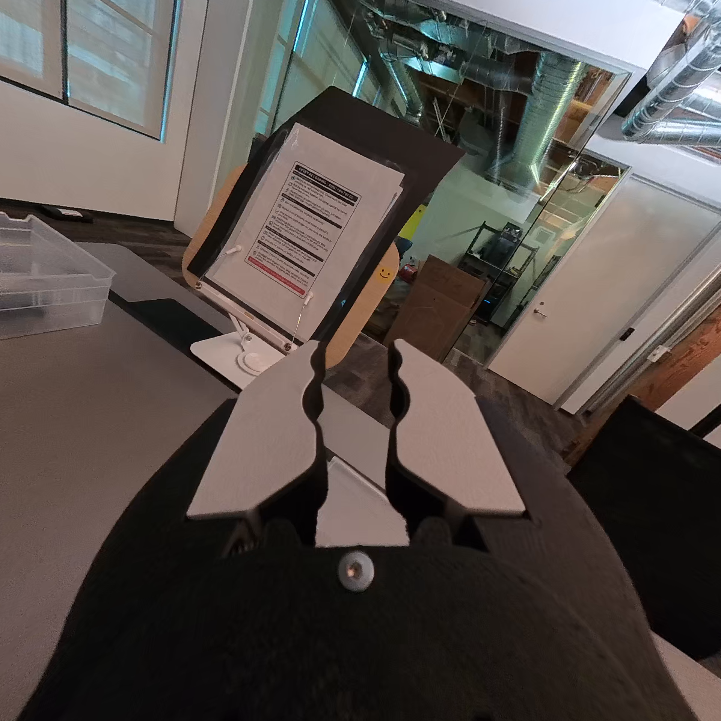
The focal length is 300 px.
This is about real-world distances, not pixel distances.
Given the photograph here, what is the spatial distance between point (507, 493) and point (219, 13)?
12.980ft

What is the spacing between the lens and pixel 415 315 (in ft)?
9.222

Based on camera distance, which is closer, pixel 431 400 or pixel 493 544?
pixel 493 544

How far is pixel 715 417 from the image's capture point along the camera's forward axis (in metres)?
1.263

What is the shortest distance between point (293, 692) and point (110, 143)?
3632 mm

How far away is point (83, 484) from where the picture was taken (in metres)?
0.322

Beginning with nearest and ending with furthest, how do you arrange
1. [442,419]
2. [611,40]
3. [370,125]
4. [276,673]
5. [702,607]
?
[276,673]
[442,419]
[370,125]
[702,607]
[611,40]

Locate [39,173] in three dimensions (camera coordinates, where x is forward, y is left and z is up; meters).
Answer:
(2.204, 2.335, 1.364)

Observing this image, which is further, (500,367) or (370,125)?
(500,367)

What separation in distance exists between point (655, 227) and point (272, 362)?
13.513 feet

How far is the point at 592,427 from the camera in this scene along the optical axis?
2.512 m

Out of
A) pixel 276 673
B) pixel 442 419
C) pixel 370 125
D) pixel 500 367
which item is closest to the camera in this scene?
pixel 276 673

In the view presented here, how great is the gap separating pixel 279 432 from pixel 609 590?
0.074 m

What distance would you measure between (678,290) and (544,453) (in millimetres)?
2236

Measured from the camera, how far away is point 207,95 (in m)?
2.727

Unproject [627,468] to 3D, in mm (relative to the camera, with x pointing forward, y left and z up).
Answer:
(651, -574, -232)

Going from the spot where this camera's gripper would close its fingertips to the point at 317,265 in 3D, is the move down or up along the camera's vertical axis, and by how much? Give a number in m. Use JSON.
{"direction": "up", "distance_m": 0.141}

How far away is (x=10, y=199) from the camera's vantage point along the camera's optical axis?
220.4cm

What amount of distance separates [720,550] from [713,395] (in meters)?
4.040

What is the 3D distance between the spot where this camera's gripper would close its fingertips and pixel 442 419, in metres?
0.068

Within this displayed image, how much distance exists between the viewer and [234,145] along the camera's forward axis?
10.137 ft

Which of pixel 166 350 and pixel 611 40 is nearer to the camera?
pixel 166 350

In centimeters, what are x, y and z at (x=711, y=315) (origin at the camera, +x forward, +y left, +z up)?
(203.9, -236.8, 30.2)

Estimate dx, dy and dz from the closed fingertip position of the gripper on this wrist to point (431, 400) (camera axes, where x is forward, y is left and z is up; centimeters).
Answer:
(-5.2, -2.3, -1.9)

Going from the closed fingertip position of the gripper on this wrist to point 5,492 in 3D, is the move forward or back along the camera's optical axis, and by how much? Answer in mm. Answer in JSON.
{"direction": "forward", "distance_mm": 145}

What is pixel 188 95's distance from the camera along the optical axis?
9.018ft

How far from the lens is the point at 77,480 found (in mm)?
323
